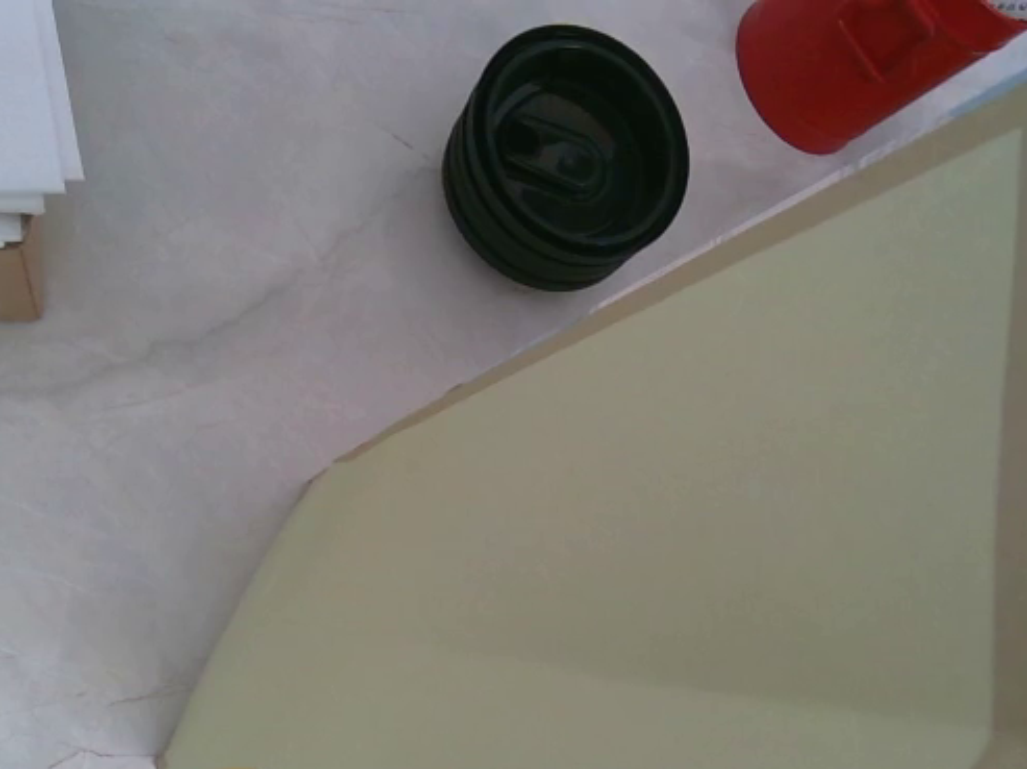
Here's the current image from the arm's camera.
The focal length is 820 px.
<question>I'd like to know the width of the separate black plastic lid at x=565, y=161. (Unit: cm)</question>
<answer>roughly 8.8 centimeters</answer>
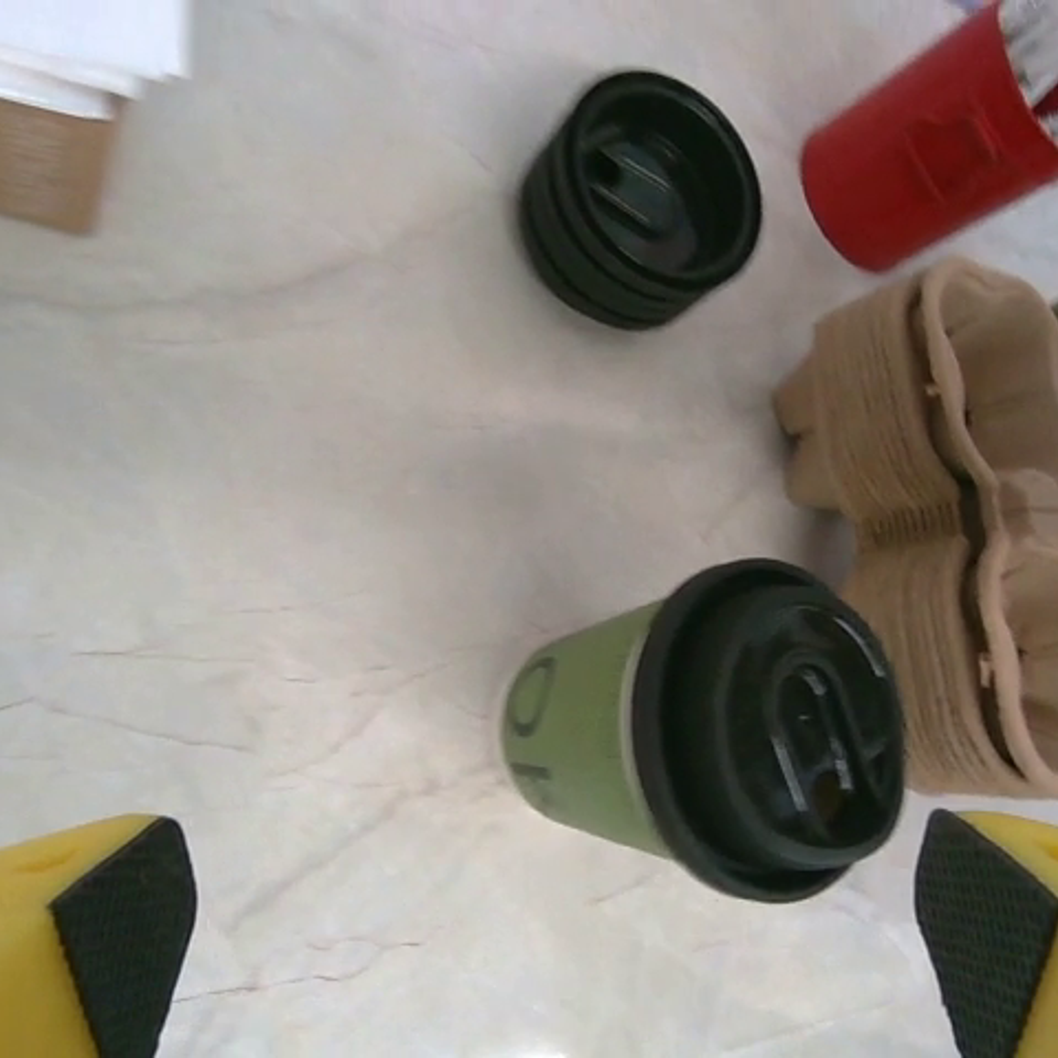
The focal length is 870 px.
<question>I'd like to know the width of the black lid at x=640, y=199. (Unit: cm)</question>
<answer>roughly 8.5 centimeters</answer>
